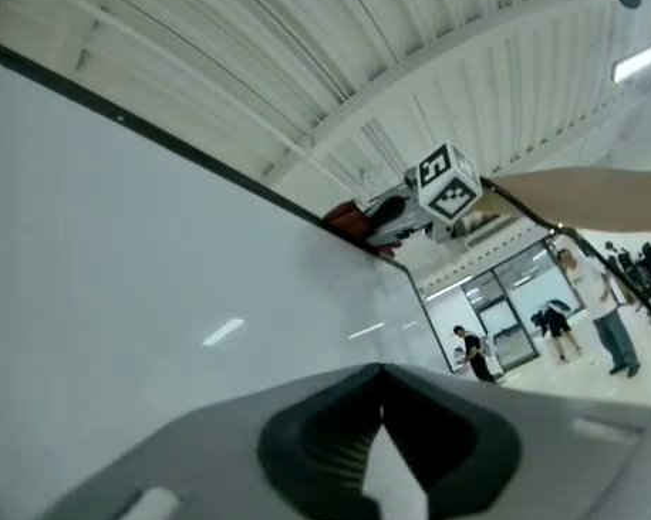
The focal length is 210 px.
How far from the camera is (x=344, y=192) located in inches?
70.35

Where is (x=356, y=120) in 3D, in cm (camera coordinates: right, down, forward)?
(15.0, -83.0, 114.2)

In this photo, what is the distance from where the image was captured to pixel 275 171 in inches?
60.21

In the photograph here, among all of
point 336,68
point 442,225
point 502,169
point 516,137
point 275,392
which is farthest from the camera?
point 502,169

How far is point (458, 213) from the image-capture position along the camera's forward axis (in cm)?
23.4

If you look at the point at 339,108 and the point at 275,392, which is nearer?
the point at 275,392

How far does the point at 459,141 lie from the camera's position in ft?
4.91

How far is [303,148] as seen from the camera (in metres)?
1.35

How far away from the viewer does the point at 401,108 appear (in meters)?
1.25

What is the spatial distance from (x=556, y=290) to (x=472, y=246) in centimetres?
246.5

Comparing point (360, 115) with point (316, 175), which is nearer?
point (360, 115)

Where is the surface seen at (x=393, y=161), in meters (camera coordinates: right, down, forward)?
(0.532, -0.827, 1.632)

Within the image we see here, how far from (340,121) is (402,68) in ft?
1.59

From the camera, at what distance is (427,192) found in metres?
0.23

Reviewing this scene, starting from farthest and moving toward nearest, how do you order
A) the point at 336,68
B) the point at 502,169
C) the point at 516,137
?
the point at 502,169 > the point at 516,137 > the point at 336,68

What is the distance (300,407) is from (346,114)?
4.675 feet

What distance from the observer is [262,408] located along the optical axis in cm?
6.8

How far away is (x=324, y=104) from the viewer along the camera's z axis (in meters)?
1.19

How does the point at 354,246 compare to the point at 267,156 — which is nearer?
the point at 354,246

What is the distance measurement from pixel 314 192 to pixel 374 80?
2.988 ft

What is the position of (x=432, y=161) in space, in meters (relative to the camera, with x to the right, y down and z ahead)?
(0.128, -0.125, 0.231)

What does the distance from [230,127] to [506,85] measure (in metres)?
2.01

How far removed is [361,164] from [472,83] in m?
1.05
